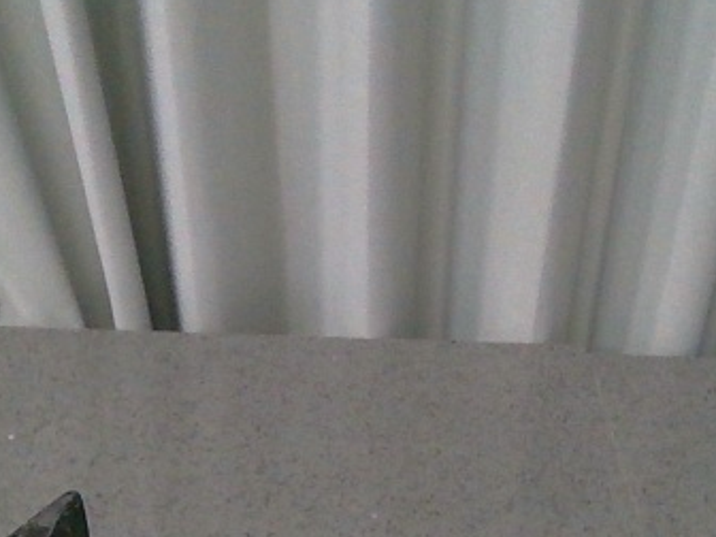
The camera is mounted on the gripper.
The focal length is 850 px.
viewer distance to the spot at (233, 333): 0.73 meters.
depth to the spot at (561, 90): 0.59 meters.
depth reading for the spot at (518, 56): 0.60 meters.
